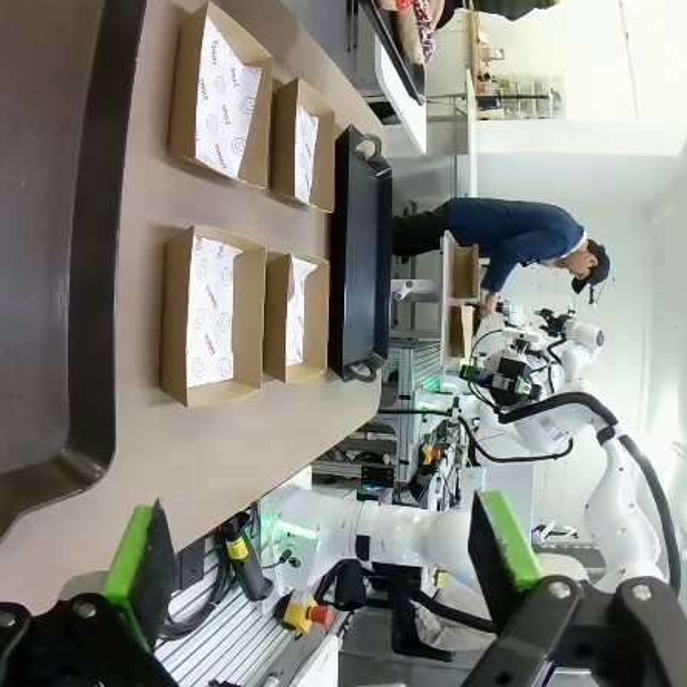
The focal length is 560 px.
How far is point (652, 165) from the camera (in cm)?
369.4
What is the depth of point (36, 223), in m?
0.296
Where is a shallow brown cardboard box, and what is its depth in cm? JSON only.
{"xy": [249, 263], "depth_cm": 53.9}
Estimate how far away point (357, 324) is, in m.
0.933
